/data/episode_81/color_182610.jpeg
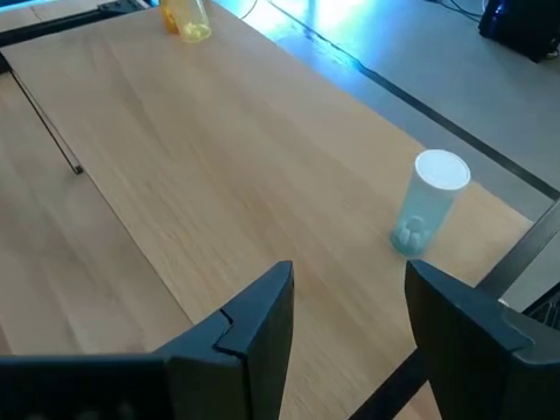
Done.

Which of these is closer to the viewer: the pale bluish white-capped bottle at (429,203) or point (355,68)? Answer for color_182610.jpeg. the pale bluish white-capped bottle at (429,203)
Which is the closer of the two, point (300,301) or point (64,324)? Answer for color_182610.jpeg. point (300,301)
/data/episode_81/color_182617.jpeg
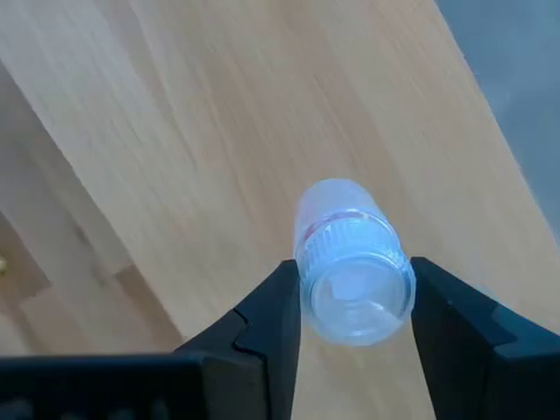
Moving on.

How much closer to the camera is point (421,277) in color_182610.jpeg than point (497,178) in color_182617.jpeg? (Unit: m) 0.100 metres
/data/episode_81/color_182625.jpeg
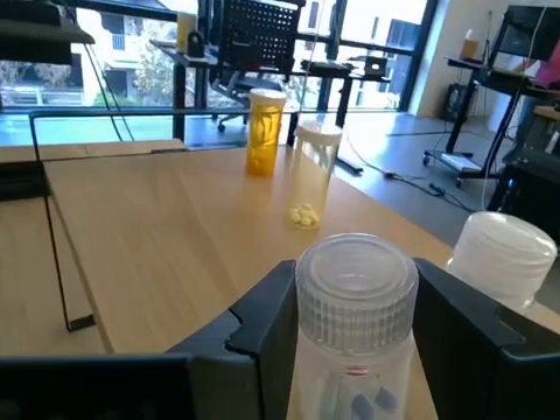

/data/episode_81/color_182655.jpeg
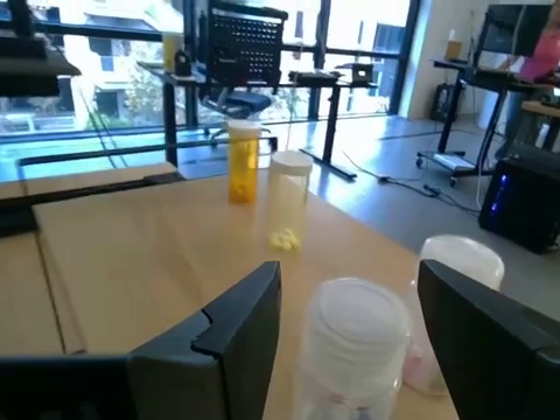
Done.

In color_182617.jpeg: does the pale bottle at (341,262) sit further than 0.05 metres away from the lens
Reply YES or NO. YES
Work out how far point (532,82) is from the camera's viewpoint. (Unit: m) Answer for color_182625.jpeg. 2.698 metres
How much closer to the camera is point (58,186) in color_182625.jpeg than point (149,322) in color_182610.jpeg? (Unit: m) 0.105 metres
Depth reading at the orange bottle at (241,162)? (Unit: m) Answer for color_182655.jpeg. 0.290 metres
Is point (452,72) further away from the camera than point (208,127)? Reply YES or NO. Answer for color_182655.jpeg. YES
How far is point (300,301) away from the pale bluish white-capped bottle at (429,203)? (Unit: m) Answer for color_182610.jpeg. 0.082 metres
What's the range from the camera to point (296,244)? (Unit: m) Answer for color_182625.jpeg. 0.210 metres
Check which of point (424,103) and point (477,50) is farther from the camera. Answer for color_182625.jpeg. point (424,103)
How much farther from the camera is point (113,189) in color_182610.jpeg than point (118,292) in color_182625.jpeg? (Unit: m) 0.080 metres
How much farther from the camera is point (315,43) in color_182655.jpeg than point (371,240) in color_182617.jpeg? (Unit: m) 3.886 metres
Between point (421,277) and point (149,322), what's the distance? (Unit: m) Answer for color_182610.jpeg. 0.303 metres
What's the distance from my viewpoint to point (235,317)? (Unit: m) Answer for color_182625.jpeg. 0.072 metres
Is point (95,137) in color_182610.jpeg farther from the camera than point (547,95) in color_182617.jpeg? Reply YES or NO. NO
